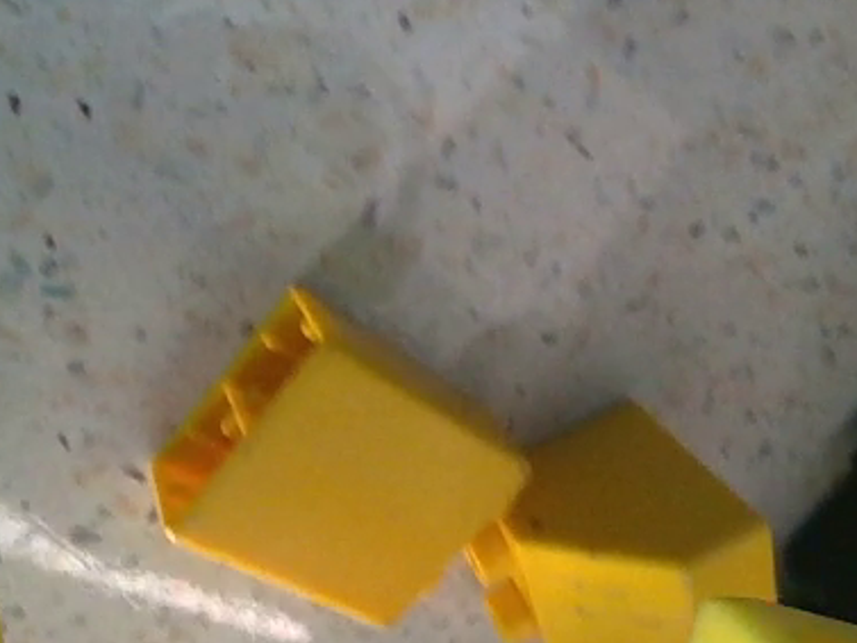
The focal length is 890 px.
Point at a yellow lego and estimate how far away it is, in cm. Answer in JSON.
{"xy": [626, 532], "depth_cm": 11.8}
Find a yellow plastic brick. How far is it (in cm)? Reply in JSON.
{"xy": [333, 473], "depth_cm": 10.7}
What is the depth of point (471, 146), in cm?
11.0
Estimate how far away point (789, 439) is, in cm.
15.3
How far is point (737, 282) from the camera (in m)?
0.13
